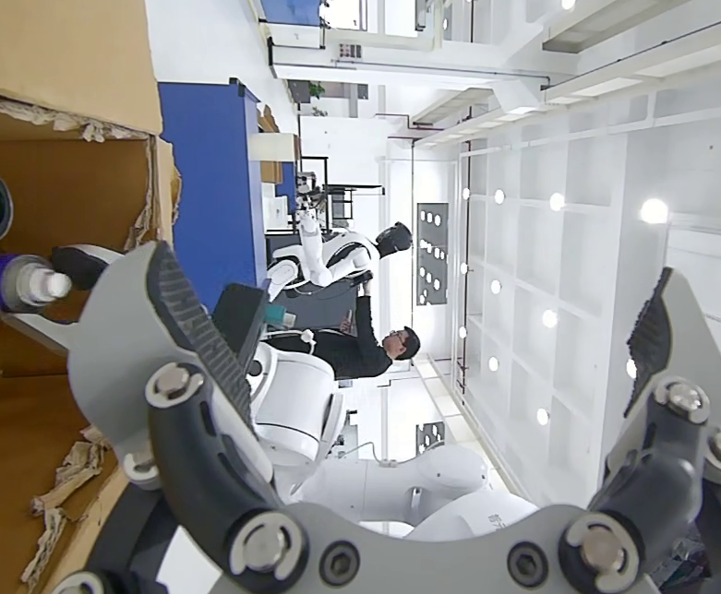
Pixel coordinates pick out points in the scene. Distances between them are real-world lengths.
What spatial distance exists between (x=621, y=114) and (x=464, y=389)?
271.13 inches

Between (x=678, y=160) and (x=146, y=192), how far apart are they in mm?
7657

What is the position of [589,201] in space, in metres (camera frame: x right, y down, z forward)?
(4.138, -1.716, 7.412)

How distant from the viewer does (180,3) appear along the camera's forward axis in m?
3.044

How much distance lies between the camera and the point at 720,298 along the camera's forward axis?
534.5 cm

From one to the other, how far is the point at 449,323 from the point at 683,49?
7.244 m

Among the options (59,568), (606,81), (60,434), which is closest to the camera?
(59,568)

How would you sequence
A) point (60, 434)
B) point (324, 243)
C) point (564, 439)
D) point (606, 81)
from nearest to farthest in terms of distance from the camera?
point (60, 434) → point (324, 243) → point (606, 81) → point (564, 439)

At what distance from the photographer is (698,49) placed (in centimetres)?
431.6

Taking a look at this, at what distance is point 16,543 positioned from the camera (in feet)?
0.888

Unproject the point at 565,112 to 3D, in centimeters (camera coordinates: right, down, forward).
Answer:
(385.4, -350.9, 764.8)

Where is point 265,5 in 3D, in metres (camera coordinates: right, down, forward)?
(-1.213, -3.627, 5.379)

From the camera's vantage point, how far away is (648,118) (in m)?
6.128

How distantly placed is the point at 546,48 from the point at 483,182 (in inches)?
135.77

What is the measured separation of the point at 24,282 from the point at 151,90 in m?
0.187

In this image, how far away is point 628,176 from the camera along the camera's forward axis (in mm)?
6479

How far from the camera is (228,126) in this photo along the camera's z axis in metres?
1.167

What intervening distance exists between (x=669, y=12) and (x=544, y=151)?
3.395 m

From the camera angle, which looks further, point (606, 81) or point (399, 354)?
point (606, 81)

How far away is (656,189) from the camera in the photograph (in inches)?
247.98

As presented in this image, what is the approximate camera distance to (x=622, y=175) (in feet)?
21.396

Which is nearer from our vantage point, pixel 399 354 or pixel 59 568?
pixel 59 568
